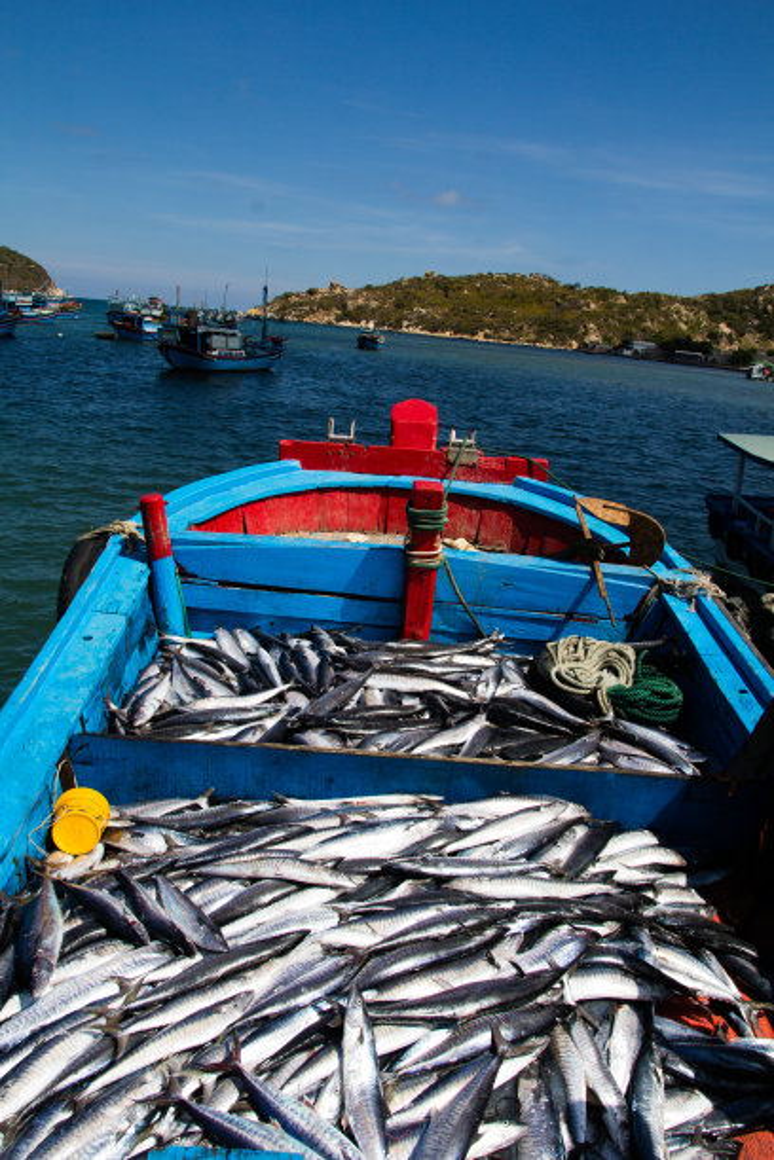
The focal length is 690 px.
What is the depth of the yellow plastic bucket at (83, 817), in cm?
347.6
